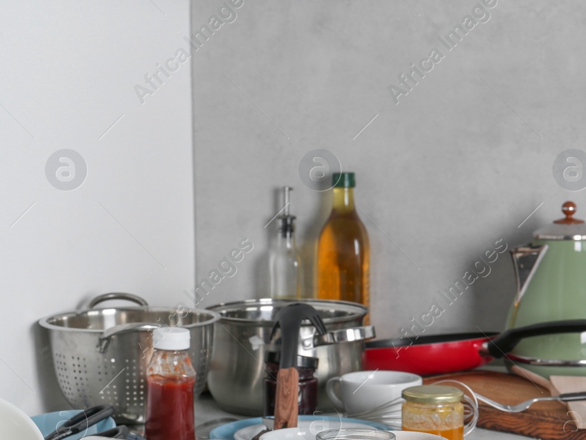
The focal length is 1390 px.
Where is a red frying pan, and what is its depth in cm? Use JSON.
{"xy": [463, 346], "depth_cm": 190.6}
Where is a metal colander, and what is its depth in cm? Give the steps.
Position in the image: (120, 350)
Opposite edges: (54, 364), (212, 334)
Size in the image = √((212 - 54)² + (364 - 334)²) = 161 px
Physical size ≈ 19.3 cm
Distance = focal length × physical size / size in the image = 1390 × 19.3 / 161 = 166.6 cm
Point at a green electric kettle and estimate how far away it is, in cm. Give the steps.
Position in the image: (576, 293)
Opposite edges: (572, 202), (572, 374)
Size in the image = 374 - 202 = 172 px
Physical size ≈ 22.8 cm
Distance = focal length × physical size / size in the image = 1390 × 22.8 / 172 = 184.3 cm
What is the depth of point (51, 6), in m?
1.718
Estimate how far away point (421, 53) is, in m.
2.001
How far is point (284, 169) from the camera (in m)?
2.103
